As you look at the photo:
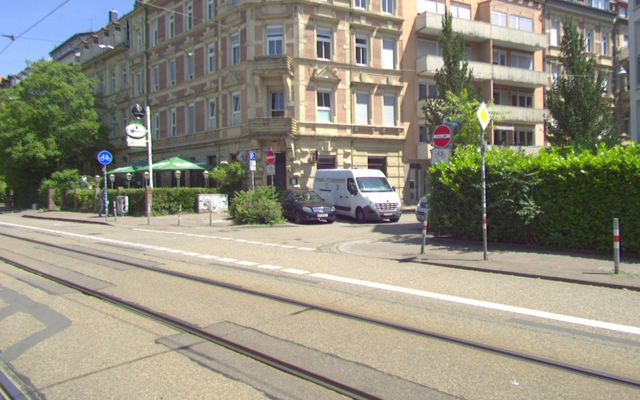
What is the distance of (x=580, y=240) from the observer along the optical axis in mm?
9167

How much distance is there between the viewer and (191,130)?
32067 millimetres

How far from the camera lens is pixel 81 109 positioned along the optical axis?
3640cm

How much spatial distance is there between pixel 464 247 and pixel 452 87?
53.8 feet

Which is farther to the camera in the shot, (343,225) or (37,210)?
(37,210)

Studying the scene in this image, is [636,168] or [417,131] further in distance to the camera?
[417,131]

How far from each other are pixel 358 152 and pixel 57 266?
20.5 metres

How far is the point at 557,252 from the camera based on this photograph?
31.1 ft

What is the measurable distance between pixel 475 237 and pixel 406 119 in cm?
1961

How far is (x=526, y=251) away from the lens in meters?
9.65

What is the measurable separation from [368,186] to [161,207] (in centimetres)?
1080

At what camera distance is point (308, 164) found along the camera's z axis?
26407 mm

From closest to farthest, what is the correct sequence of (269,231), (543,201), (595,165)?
1. (595,165)
2. (543,201)
3. (269,231)

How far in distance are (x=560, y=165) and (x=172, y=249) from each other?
9359 mm

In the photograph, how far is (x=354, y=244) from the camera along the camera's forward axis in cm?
1236

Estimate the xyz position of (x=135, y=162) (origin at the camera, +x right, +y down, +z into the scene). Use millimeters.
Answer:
(-15144, -2987, 37741)

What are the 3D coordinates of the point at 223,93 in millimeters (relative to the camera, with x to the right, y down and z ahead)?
(-6096, -6563, 28576)

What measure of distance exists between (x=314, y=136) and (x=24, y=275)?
19136mm

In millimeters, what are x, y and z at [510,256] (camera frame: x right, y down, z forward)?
(3934, 1137, 9103)

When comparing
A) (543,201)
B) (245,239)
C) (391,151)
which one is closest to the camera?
(543,201)

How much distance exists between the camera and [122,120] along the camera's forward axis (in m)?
40.1

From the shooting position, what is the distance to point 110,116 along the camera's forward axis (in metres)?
41.8

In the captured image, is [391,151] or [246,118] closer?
[246,118]
